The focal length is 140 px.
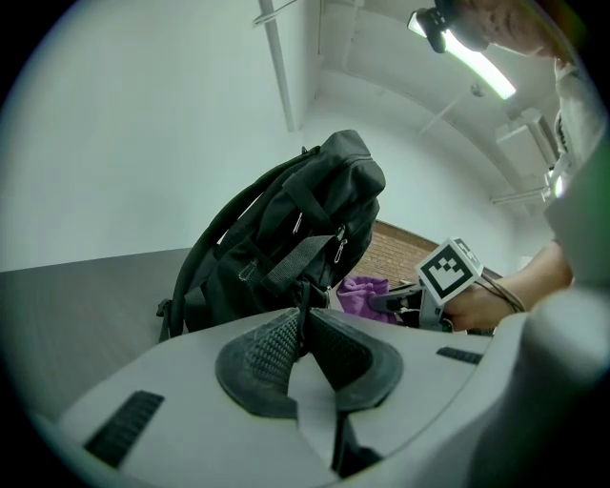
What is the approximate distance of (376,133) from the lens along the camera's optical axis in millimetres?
1651

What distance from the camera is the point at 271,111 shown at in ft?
3.120

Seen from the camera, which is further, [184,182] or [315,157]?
[184,182]

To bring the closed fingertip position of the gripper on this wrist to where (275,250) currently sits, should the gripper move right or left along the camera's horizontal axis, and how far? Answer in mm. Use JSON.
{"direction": "left", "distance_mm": 48}

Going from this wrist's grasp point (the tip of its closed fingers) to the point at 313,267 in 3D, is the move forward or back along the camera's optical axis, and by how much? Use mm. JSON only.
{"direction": "forward", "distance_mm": 133}

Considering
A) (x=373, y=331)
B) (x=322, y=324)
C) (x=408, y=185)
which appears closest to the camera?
(x=373, y=331)

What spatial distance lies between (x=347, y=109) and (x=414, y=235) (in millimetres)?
2132

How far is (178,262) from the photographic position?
1.432ft

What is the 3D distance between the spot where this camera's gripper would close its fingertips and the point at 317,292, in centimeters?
13.2

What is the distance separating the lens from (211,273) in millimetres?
181

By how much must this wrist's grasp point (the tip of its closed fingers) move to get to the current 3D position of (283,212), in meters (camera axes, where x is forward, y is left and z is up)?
(0.079, 0.036, 0.089)

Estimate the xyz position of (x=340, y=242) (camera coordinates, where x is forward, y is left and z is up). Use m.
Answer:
(0.255, -0.065, -0.007)

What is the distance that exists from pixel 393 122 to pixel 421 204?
132.0 centimetres

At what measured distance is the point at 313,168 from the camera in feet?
0.610

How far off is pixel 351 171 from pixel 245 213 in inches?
6.73

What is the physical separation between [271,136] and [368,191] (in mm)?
1320

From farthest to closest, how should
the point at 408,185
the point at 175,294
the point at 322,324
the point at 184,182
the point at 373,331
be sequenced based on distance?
the point at 408,185
the point at 184,182
the point at 175,294
the point at 322,324
the point at 373,331

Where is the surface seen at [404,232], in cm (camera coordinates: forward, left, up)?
(184.0, -144.9, 9.2)

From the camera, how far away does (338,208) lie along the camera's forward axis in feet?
0.662

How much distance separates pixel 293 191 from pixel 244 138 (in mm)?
923

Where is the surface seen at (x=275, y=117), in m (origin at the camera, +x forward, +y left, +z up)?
(1.074, 0.261, 1.105)

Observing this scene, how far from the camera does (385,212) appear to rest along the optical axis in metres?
1.727

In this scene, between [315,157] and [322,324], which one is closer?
[322,324]

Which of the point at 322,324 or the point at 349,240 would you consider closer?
the point at 322,324

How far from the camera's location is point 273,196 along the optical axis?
207 millimetres

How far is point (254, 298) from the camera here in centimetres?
18.2

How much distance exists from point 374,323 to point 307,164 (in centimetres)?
20.7
